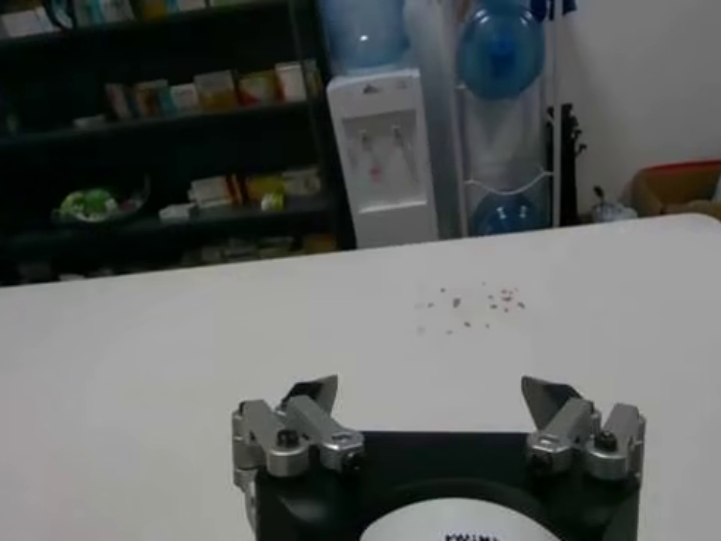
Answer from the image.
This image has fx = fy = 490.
- camera-to-pixel (38,109) distance: 2.1 m
- measured distance pixel (561,231) to pixel (267,46): 1.6 m
- pixel (696,110) distance to camera: 1.7 m
- measured distance pixel (696,110) to pixel (143,159): 2.2 m
